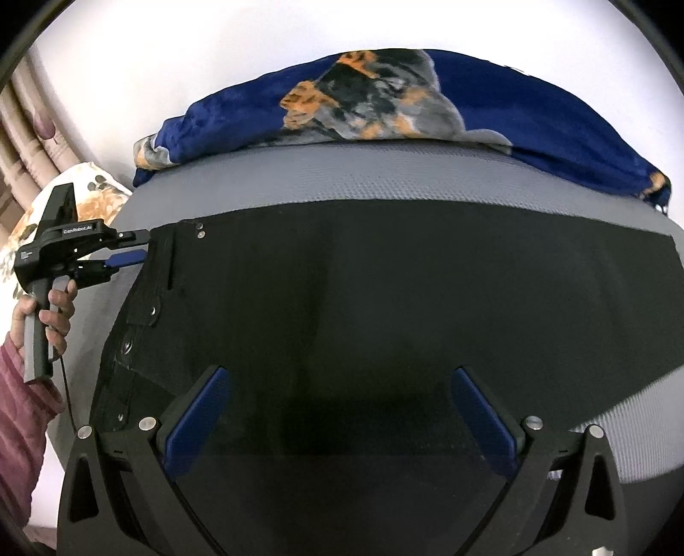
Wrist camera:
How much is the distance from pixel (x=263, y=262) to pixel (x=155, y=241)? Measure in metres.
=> Looks like 0.165m.
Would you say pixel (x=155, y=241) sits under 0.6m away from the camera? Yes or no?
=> yes
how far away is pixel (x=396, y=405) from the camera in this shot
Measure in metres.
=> Looks like 0.146m.
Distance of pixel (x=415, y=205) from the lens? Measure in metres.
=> 0.224m or so.
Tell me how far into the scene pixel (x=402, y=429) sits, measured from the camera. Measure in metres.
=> Looks like 0.138m.
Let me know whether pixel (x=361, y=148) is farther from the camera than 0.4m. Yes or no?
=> no
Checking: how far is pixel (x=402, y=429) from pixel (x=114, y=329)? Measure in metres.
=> roughly 0.310m
